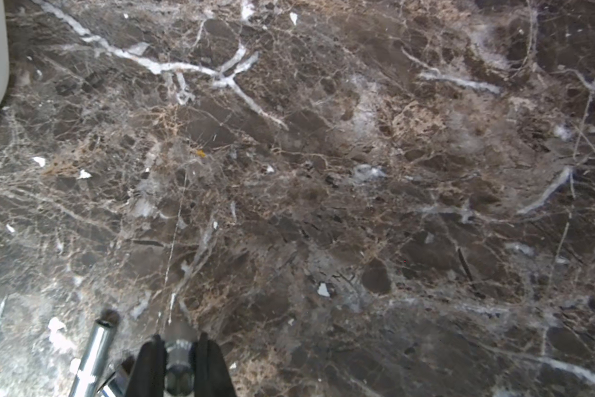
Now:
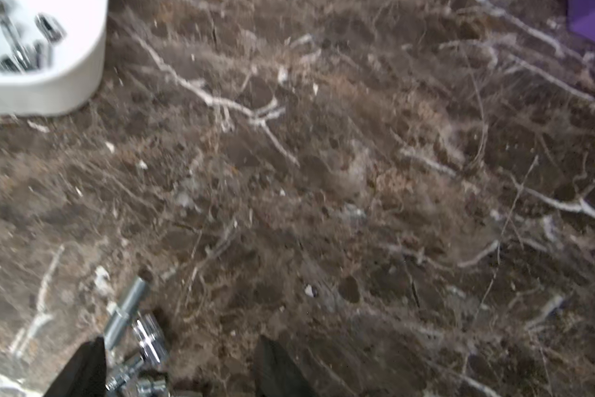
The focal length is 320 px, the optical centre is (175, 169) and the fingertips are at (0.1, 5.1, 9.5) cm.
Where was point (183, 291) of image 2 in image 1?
[162, 327]
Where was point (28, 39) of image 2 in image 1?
out of view
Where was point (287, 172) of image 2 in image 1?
[272, 141]
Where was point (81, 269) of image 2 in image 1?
[30, 326]
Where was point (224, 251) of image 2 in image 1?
[206, 264]
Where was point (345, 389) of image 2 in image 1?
out of view
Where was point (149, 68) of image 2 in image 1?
[72, 45]
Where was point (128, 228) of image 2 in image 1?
[80, 261]
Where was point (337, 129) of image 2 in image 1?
[331, 66]
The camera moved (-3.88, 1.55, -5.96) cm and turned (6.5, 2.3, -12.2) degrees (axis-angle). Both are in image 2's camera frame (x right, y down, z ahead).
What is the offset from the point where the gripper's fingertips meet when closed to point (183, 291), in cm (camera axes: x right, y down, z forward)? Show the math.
In image 1: (162, 327)
Lens distortion: small
Corrected for the turn = (162, 327) rotated by (-6.5, -2.3, 12.2) degrees = (108, 367)
Disparity in y = 367 - 291 = 76 px
Pixels from centre = 367 - 169 = 198 px
Depth = (focal length * move down - pixels from centre * move ahead) / disparity = (320 * 1.55 - 198 * (-5.96)) / 76 = (496 - (-1180.08)) / 76 = 1676.08 / 76 = 22.1 cm
Right of the camera: about 0.6 cm
Down from the camera: about 7.9 cm
Offset = (right, down, depth) - fingertips = (0.6, 7.9, 22.1) - (0.1, 5.1, 9.5) = (0.5, 2.8, 12.6) cm
If I closed now, would that point be between the fingertips? no
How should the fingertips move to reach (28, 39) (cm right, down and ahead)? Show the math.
In image 1: out of view, so can't triangulate
Estimated depth: about 26.8 cm
Right of the camera: about -12.3 cm
Down from the camera: about -10.2 cm
Offset = (right, down, depth) - fingertips = (-12.3, -10.2, 26.8) - (0.1, 5.1, 9.5) = (-12.4, -15.3, 17.3) cm
If I closed now, would that point be between the fingertips? no
